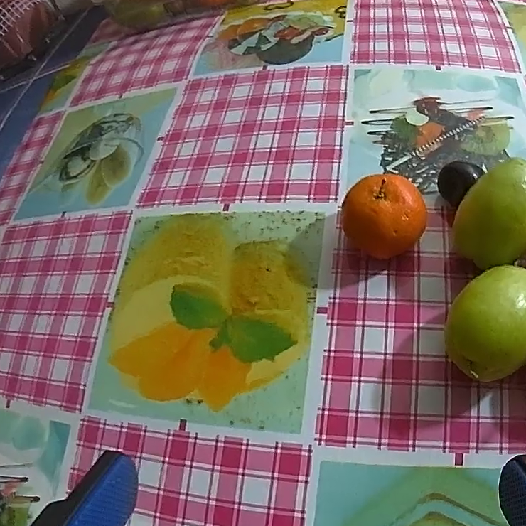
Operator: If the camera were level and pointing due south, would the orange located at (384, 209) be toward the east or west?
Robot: west
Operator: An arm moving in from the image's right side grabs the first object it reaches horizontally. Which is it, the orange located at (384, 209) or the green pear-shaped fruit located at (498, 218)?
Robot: the green pear-shaped fruit
